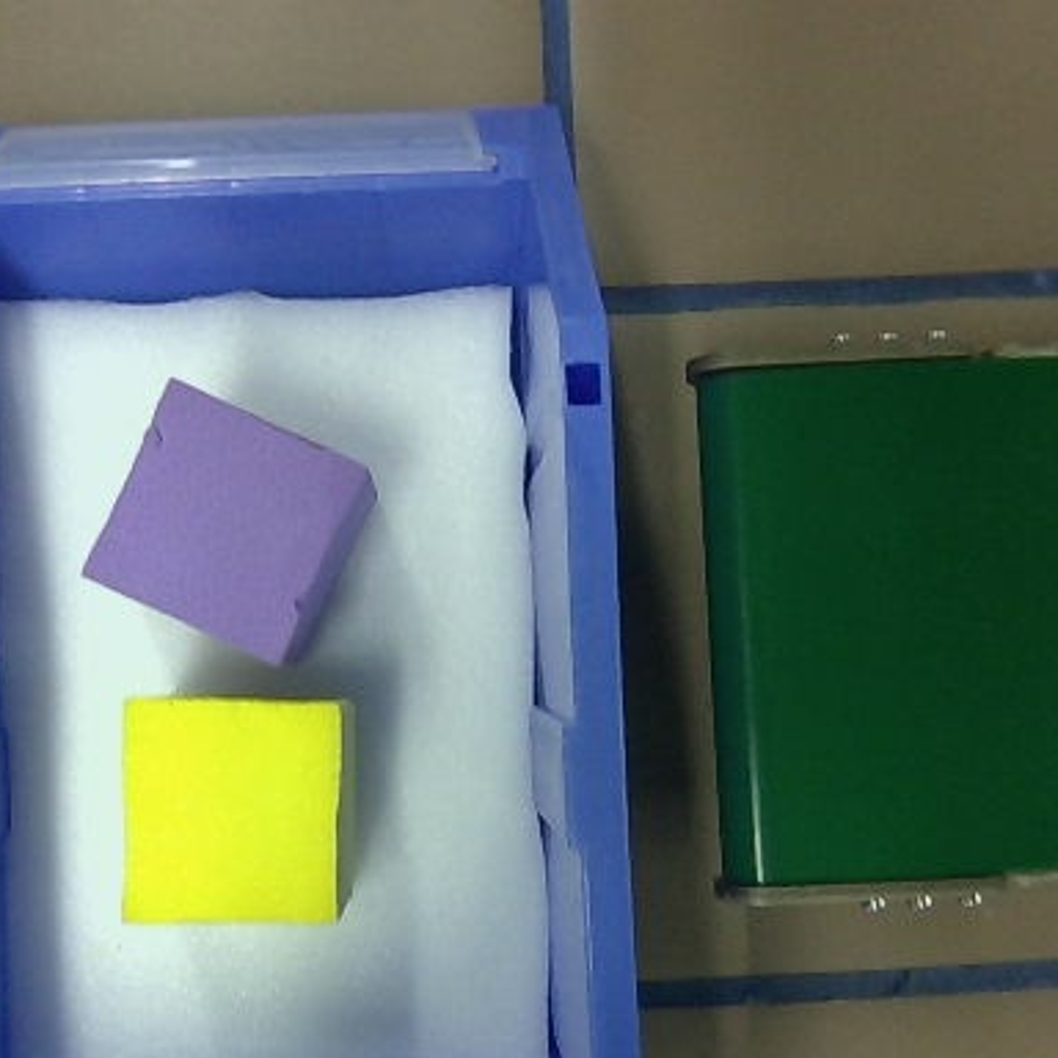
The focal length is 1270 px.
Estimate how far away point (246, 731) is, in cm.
34.8
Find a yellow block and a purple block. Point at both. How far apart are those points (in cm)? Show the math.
Yellow block: at (235, 814), depth ≈ 34.8 cm
Purple block: at (227, 522), depth ≈ 35.3 cm
Difference in the image plane ≈ 8.0 cm
Depth difference = 35.3 - 34.8 = 0.5 cm
Total distance = √(difference in the image plane² + depth difference²) = √(8.0² + 0.5²) = 8.0 cm
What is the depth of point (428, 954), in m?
0.401
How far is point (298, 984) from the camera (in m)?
0.400
